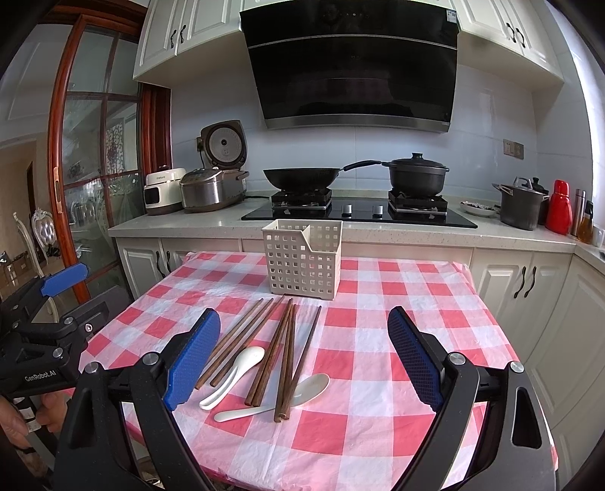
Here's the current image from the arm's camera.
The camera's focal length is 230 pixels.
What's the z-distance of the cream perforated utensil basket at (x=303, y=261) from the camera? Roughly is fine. 449 millimetres.
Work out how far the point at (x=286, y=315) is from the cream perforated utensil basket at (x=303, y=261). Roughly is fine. 108 millimetres.
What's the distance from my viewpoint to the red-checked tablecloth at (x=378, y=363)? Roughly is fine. 301 millimetres.
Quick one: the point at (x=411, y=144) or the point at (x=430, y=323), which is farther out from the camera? The point at (x=411, y=144).
